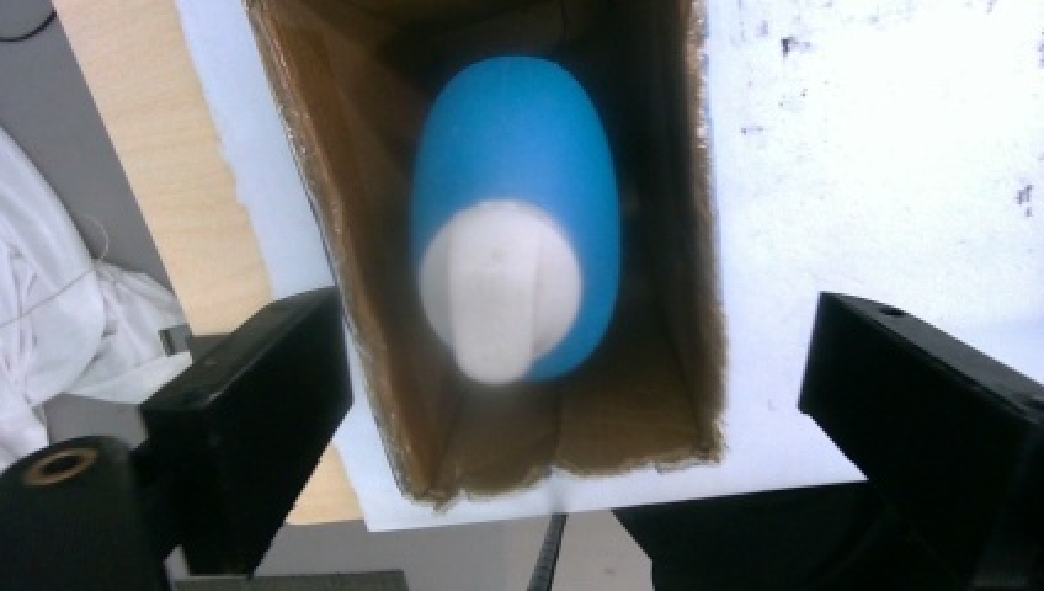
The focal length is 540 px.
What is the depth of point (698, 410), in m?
0.158
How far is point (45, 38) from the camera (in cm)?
94.3
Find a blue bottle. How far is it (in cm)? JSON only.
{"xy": [518, 215], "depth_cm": 11.4}
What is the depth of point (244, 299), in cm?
34.3
